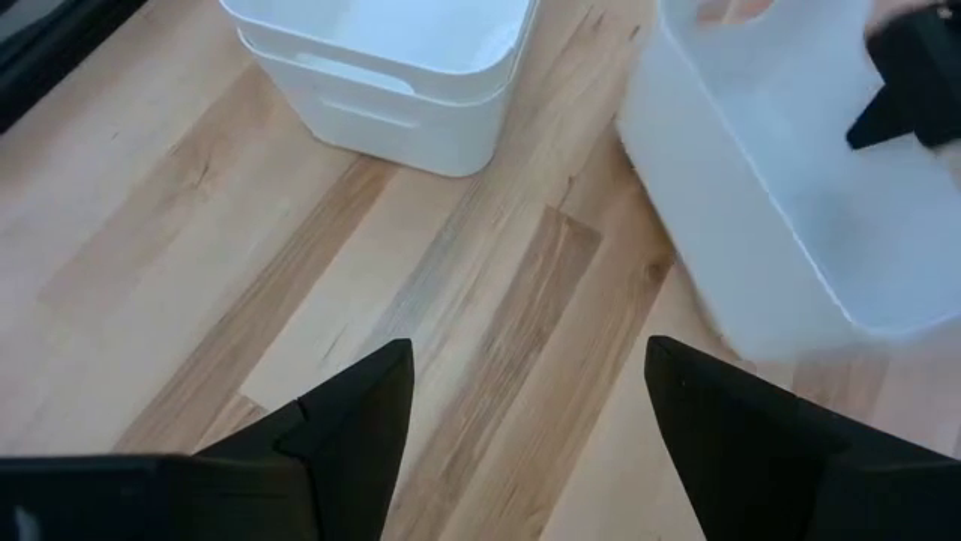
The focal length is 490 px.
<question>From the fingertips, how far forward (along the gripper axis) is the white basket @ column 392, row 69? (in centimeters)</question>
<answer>It's 13.7 centimeters.</answer>
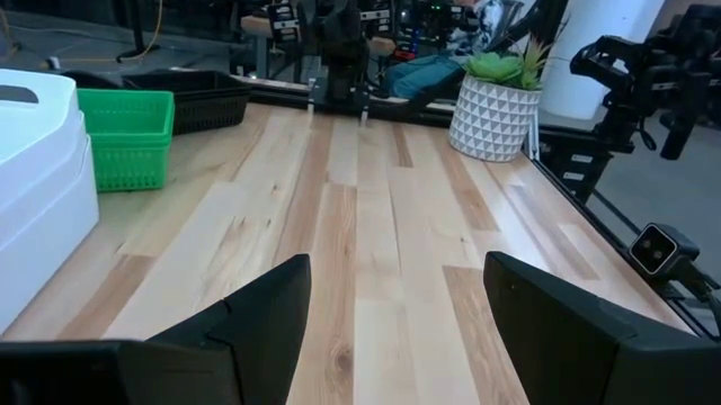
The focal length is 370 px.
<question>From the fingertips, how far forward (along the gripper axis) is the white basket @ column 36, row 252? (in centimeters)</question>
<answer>It's 14.3 centimeters.</answer>
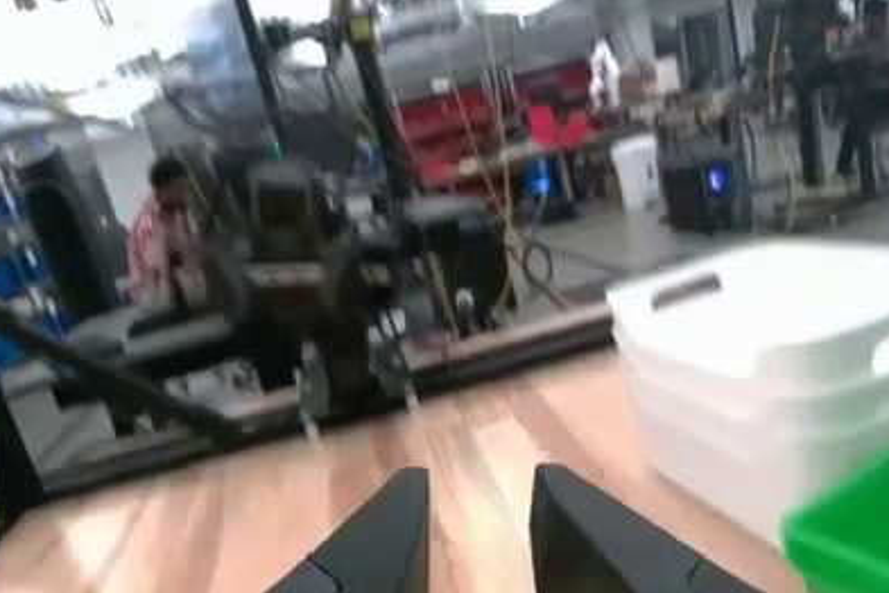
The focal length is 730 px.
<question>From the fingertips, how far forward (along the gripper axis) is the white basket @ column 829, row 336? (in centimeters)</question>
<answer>It's 23.8 centimeters.</answer>
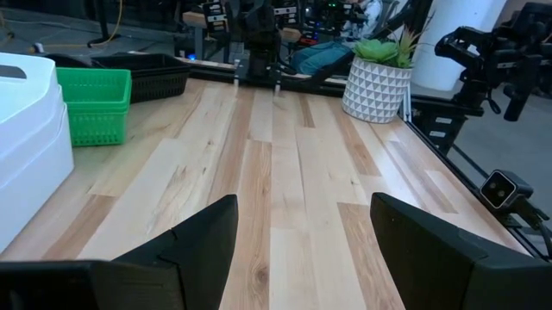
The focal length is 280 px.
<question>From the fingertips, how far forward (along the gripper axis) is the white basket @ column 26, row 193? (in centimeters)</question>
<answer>It's 14.4 centimeters.</answer>
